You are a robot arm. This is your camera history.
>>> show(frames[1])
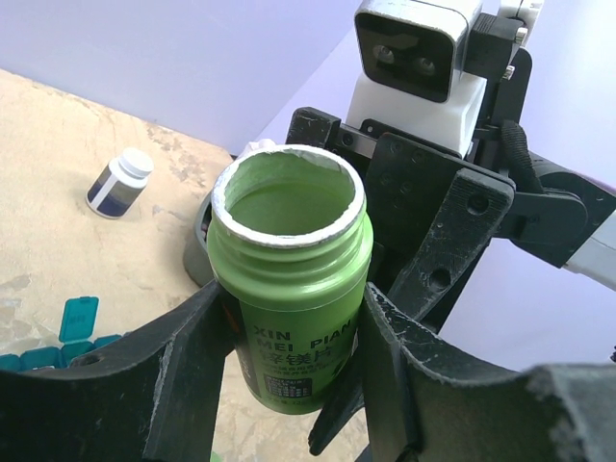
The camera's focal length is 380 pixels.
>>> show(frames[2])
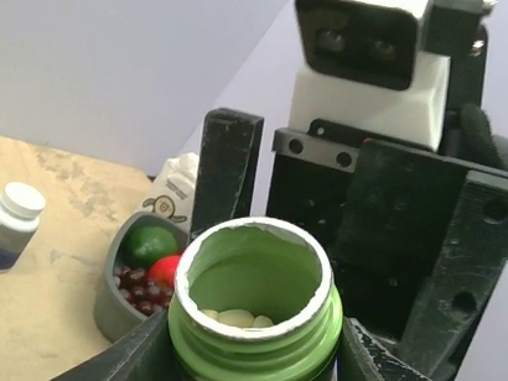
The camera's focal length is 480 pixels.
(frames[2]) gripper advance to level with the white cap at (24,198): 27.8 cm
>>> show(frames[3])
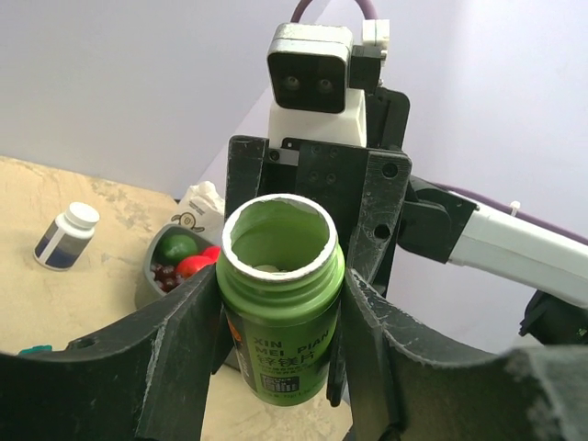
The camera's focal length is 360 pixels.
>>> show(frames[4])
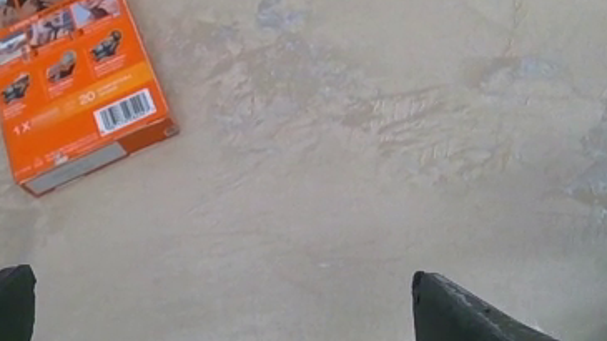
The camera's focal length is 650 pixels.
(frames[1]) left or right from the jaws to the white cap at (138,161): left
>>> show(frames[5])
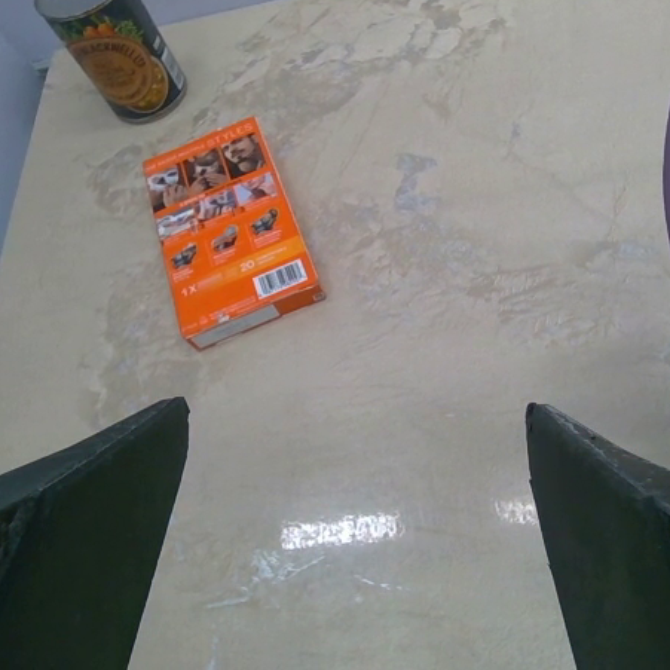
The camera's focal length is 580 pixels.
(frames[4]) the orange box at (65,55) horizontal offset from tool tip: left by 11.0 cm
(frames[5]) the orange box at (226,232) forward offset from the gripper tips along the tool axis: 24.5 cm
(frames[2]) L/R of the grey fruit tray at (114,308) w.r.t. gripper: left
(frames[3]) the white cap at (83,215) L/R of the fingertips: left
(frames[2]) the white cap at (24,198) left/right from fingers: left by 24.4 cm
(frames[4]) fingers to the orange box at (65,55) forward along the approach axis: 24.7 cm
